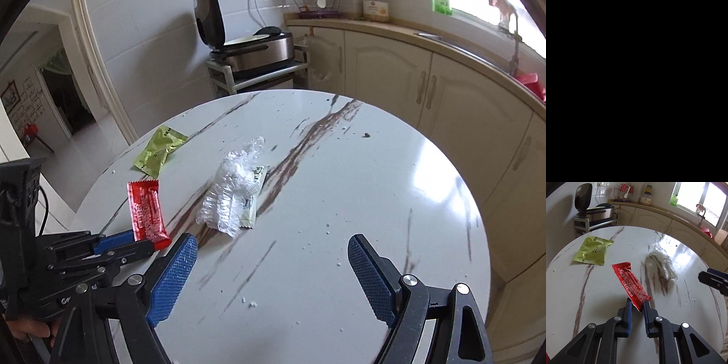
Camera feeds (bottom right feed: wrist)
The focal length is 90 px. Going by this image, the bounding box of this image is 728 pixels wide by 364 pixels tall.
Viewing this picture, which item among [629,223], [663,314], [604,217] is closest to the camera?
[663,314]

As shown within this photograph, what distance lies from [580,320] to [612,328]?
69mm

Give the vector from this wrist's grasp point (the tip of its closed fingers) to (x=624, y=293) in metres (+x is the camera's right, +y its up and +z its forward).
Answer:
(-0.018, 0.014, 0.011)

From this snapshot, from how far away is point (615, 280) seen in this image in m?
0.151

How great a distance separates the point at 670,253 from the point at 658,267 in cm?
9.7

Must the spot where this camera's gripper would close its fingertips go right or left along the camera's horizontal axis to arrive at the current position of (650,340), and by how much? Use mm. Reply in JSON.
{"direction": "right", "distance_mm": 20}

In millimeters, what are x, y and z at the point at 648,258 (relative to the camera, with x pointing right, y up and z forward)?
(27, 36, 213)

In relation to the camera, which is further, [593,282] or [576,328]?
[593,282]

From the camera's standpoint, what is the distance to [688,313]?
131 millimetres

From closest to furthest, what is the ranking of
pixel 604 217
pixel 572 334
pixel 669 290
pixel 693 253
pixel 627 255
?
pixel 572 334 < pixel 669 290 < pixel 627 255 < pixel 693 253 < pixel 604 217

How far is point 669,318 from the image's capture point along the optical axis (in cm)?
12.0

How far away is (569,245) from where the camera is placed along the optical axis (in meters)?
0.206

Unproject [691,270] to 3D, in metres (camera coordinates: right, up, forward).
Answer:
(0.157, 0.010, 0.224)

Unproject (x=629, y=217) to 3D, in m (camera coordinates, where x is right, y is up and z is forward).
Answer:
(-0.080, 0.635, 0.868)

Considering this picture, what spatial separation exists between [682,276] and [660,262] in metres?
0.070

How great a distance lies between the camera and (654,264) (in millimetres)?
203

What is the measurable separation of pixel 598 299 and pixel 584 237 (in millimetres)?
232

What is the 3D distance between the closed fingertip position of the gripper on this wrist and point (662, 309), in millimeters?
44

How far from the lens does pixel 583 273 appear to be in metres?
0.147

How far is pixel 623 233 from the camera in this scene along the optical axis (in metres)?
0.290

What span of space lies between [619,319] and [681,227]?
0.906m

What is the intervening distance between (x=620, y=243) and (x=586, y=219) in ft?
1.868

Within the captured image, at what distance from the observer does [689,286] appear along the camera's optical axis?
178 millimetres

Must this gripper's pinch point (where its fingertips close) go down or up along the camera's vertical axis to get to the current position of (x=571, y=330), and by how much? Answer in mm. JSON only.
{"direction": "down", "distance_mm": 32}

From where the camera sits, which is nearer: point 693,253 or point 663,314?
point 663,314

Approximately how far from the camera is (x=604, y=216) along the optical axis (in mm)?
652

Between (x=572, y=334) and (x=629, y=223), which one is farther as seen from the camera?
(x=629, y=223)
